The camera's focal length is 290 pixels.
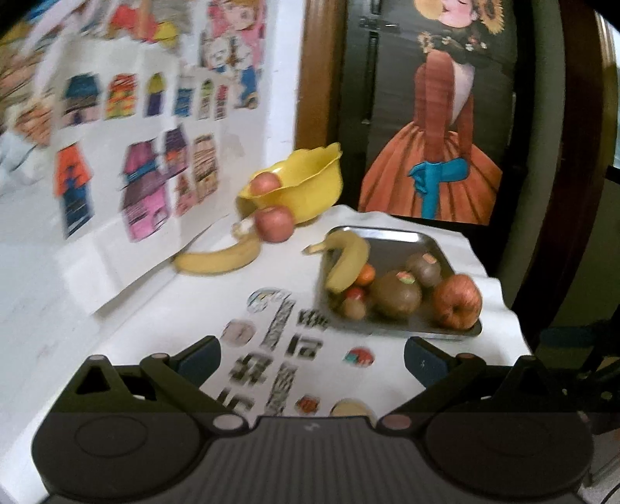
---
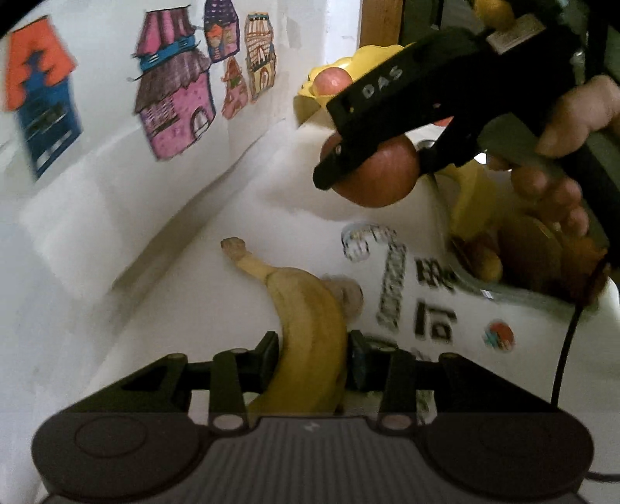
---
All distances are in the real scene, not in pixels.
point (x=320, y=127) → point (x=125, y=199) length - 34.4 cm
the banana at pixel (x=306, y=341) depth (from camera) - 13.1 cm
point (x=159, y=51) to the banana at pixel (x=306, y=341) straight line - 19.4 cm
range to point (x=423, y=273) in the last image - 21.4 cm
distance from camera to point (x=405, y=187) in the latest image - 17.3 cm
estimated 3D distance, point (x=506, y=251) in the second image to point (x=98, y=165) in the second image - 30.5 cm
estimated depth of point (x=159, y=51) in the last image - 12.2 cm
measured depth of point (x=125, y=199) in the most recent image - 13.9 cm
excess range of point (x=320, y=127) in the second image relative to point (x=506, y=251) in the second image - 19.6 cm
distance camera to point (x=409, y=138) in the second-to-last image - 83.8 cm
